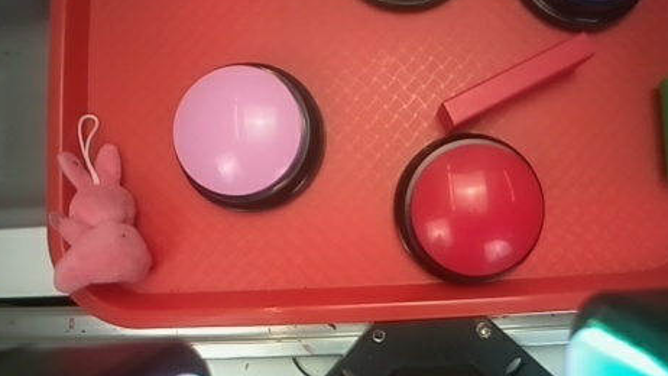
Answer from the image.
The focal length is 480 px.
To grasp the glossy red domed button at pixel (472, 206), what opening width is needed?
[1] 82mm
[2] 25mm
[3] 45mm
Answer:
1
Say which is more distant from the camera: the glossy red domed button at pixel (472, 206) or the red plastic tray at pixel (365, 5).
[1] the red plastic tray
[2] the glossy red domed button
Answer:
1
What's the straight distance from the glossy red domed button at pixel (472, 206) over to the red plastic tray at pixel (365, 5)?
[1] 144mm
[2] 31mm
[3] 67mm
[4] 14mm
Answer:
1
